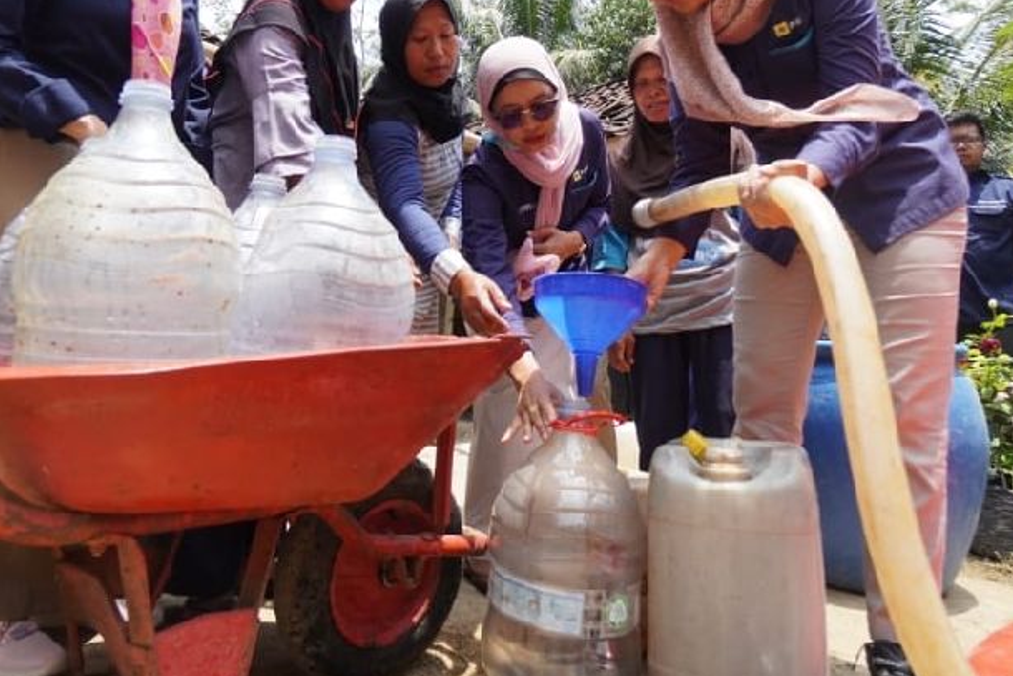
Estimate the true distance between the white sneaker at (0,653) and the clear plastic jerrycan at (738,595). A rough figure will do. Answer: 4 feet
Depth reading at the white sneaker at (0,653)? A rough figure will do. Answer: 5 feet
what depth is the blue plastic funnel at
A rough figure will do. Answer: 6 feet
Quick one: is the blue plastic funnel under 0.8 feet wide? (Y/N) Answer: Y
